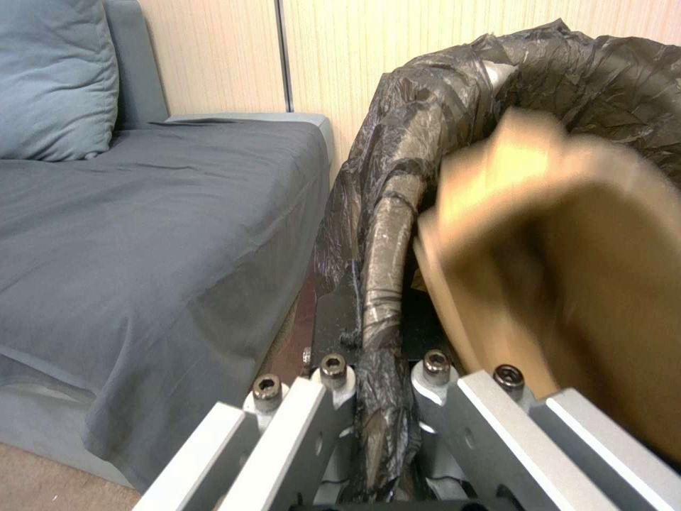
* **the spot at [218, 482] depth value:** 0.08m
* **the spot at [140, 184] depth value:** 0.67m
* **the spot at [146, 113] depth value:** 1.01m
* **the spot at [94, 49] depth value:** 0.87m
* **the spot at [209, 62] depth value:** 1.02m
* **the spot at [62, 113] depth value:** 0.83m
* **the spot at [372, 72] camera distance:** 0.91m
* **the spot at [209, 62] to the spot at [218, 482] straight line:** 1.11m
